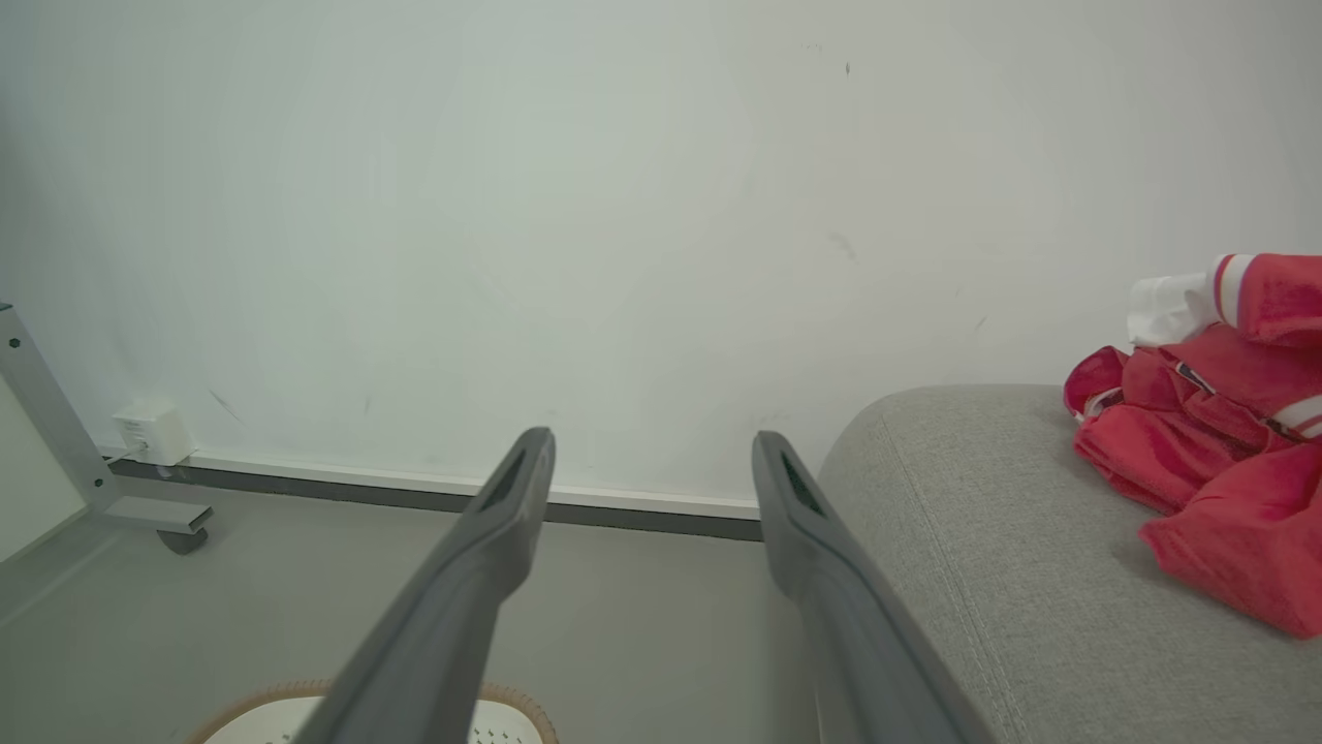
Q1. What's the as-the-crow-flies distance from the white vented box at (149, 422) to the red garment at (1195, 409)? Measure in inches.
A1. 47.8 in.

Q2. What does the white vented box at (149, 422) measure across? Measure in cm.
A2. 9.8 cm.

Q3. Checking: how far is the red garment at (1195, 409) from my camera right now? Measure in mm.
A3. 265 mm.

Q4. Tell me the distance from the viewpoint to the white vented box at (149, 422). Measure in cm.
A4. 76.4 cm.

